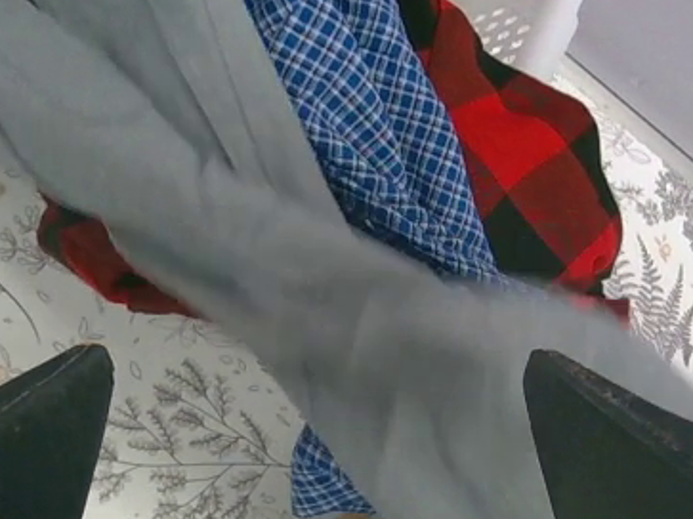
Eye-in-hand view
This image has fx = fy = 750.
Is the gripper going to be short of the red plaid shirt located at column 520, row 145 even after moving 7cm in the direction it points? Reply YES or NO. YES
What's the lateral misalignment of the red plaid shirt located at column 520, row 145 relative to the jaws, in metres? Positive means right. 0.079
